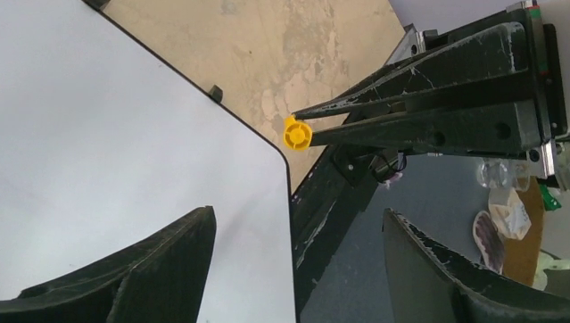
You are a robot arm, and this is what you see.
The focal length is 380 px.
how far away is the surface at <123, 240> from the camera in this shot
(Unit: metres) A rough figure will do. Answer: 0.27 m.
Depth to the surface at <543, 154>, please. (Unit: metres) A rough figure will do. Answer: 0.16 m.
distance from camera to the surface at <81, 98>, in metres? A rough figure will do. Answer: 0.31 m.
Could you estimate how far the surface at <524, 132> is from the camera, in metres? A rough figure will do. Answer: 0.16 m.
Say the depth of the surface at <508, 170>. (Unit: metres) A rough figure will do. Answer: 0.87 m.
